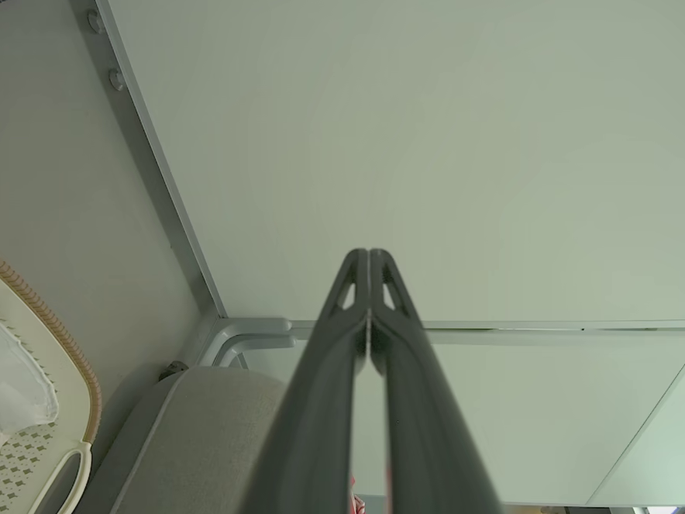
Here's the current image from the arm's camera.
what depth is point (679, 314) at
=> Roughly 756 mm.
Determine whether point (518, 205) is positioned farther from the camera than point (567, 134).
=> Yes.
i need the depth for point (483, 122)
=> Roughly 585 mm.
Let me know the depth of point (53, 146).
=> Roughly 549 mm.
Find the depth of point (64, 236).
=> Roughly 571 mm.
what depth is point (431, 188) at
=> Roughly 667 mm.
